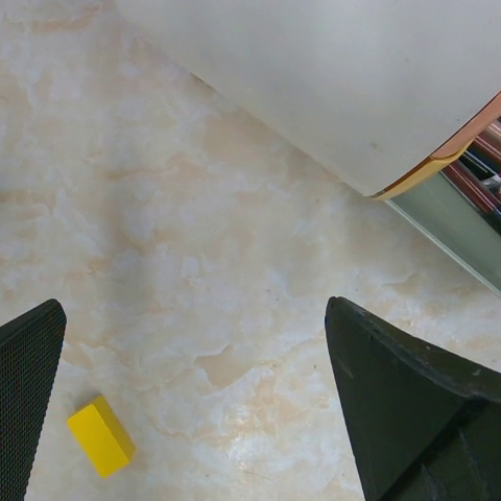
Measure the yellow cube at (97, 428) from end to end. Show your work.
Actual size ~ 5.1 cm
Edge pixels: (84, 407), (121, 467)
Size in pixels = sqrt((121 - 84)**2 + (467 - 407)**2) = 70 px
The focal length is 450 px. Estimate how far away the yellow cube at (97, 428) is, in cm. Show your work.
Depth = focal length * actual size / size in pixels = 450 * 5.1 / 70 = 32.8 cm
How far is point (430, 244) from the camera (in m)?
0.333
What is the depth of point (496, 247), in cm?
30.8
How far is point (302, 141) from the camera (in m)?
0.241
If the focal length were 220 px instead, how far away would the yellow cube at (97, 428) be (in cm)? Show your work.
Depth = focal length * actual size / size in pixels = 220 * 5.1 / 70 = 16.0 cm
